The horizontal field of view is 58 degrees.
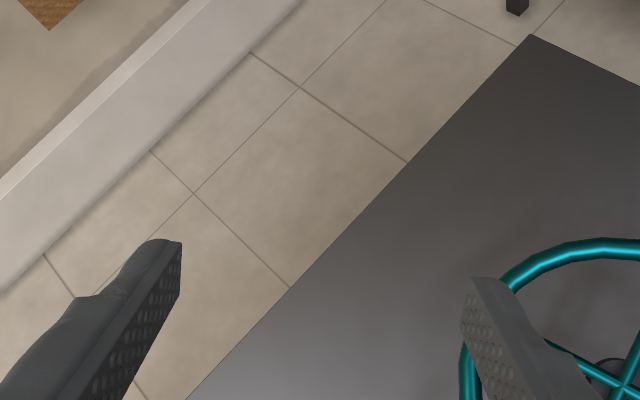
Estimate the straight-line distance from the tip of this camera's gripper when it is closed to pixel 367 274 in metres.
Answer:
0.569

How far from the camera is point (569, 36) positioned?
5.715 feet

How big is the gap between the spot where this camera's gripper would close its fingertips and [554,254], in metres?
0.415

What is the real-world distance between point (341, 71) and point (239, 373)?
138.9cm

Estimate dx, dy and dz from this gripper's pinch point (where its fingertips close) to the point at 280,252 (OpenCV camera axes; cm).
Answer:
(-11.7, 13.0, 154.8)

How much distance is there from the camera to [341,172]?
1.772 meters

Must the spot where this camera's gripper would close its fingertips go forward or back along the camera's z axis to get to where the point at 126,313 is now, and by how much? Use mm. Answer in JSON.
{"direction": "back", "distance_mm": 44}

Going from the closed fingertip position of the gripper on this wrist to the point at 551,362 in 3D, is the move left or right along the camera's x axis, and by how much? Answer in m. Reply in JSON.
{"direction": "right", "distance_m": 0.048}

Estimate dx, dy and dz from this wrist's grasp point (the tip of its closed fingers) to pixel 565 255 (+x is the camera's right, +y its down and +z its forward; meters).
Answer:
(0.219, 0.025, 0.355)

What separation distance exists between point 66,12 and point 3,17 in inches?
8.58

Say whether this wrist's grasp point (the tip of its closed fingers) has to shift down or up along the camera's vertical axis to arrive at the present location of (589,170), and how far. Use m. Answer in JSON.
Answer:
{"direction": "up", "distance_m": 0.060}

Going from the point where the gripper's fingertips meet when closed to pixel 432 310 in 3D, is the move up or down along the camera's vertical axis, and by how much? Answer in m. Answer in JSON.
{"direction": "down", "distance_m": 0.105}

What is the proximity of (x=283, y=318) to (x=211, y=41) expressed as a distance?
143.8 cm

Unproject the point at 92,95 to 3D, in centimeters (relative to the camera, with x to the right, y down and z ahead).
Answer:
(-71.5, -32.8, 183.2)

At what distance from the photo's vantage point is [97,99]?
1.818 metres

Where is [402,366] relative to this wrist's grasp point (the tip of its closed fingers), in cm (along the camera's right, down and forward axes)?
(9.4, 16.6, 50.1)

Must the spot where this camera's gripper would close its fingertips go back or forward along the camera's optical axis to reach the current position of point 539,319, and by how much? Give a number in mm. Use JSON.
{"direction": "forward", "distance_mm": 479}

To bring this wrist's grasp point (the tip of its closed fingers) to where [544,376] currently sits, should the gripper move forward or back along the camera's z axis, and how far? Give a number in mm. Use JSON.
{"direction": "back", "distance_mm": 49}

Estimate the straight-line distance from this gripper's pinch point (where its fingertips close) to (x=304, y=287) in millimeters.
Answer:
586

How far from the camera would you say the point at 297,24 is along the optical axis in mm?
2094
